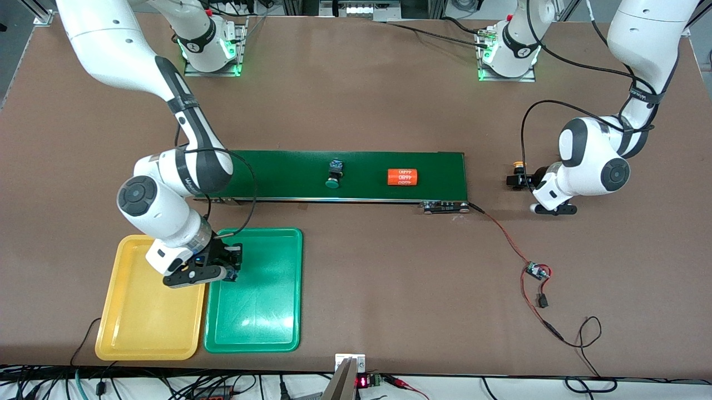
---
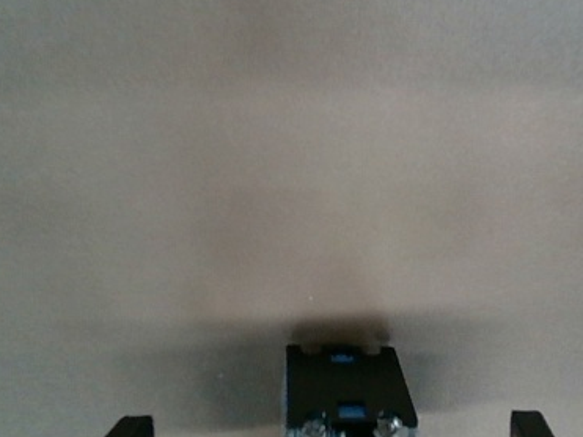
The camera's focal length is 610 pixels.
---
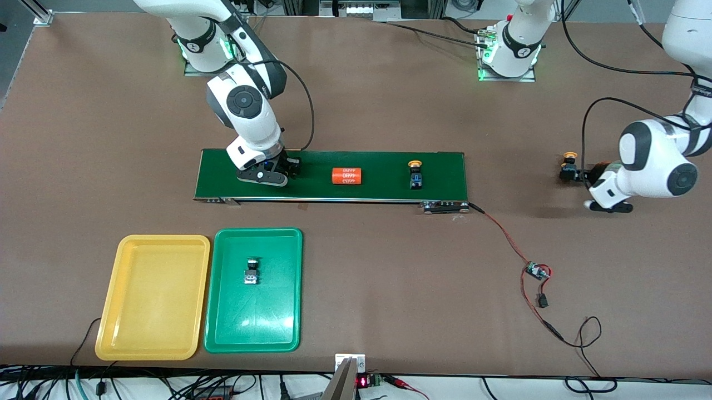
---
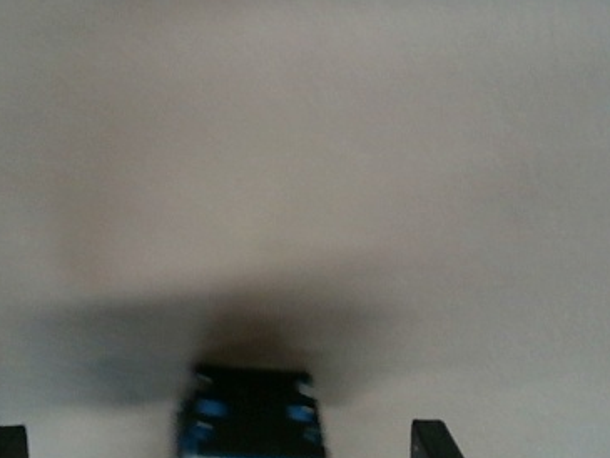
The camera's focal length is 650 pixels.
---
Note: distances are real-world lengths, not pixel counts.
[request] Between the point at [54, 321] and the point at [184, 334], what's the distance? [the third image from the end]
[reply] 3.1 centimetres
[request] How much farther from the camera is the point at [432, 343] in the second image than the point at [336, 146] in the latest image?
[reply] 2.6 centimetres
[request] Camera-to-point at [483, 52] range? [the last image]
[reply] 13.3 centimetres
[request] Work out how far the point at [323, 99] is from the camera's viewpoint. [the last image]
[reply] 13.3 centimetres
